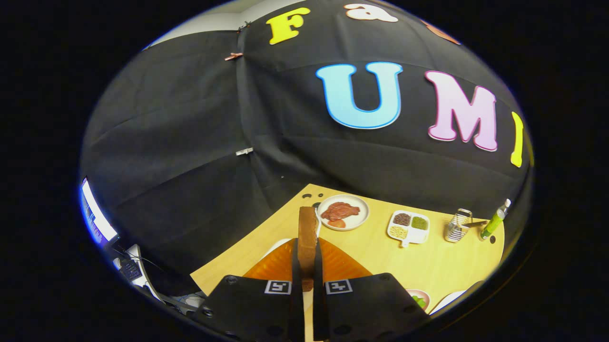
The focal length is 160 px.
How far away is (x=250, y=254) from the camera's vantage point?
43.5 centimetres

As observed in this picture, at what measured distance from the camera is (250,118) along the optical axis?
75.7 cm

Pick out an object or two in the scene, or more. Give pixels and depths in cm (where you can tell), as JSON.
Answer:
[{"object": "leafy greens", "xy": [419, 301]}, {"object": "light wooden bench", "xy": [376, 256], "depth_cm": 38.0}, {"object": "white divided dish", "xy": [409, 228], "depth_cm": 43.3}, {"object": "green bottle", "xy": [494, 222]}, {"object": "round pale plate", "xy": [343, 213], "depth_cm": 56.8}, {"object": "small metal wire rack", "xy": [456, 225]}]

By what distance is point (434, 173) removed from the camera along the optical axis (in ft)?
1.560

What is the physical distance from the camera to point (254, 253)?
439 mm

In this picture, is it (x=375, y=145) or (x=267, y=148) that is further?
(x=267, y=148)

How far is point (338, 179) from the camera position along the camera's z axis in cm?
75.6

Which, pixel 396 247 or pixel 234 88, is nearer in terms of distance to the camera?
pixel 396 247

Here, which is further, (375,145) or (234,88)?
(234,88)

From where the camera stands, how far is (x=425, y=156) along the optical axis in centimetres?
47.1

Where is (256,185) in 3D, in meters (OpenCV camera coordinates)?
(-0.314, 0.054, 0.903)

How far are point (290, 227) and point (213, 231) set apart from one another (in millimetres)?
495

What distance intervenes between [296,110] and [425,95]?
0.564 m

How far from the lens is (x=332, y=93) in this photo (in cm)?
53.7

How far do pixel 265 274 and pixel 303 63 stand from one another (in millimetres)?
774

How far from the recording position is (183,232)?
546 millimetres

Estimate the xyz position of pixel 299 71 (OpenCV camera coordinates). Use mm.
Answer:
(-43, -541, 541)

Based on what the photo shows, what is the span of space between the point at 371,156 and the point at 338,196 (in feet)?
0.784
